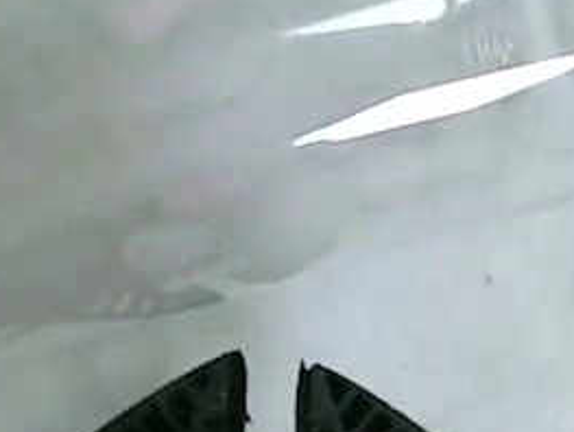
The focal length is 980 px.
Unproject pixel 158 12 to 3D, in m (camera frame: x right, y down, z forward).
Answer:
(-0.017, -0.027, 0.136)

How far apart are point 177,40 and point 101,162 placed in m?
0.020

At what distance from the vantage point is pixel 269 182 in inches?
5.47

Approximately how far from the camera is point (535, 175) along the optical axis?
0.144 metres

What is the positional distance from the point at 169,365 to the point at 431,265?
0.042 metres

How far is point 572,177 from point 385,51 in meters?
0.034

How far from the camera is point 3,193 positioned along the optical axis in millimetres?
136

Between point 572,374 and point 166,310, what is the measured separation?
0.204 feet

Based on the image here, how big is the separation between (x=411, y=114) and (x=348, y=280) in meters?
0.026

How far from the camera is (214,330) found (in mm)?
144

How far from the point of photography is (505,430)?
14.7 cm

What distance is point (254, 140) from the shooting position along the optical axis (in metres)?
0.138

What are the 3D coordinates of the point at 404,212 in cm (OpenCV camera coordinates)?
(1.7, 0.0, 14.4)

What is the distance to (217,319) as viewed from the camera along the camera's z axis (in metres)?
0.144

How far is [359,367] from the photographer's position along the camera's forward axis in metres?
0.145

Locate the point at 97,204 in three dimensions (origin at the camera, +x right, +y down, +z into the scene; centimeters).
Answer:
(-2.6, -0.2, 13.7)

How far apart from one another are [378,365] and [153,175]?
0.142 feet

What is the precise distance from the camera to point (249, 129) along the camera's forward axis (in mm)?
137
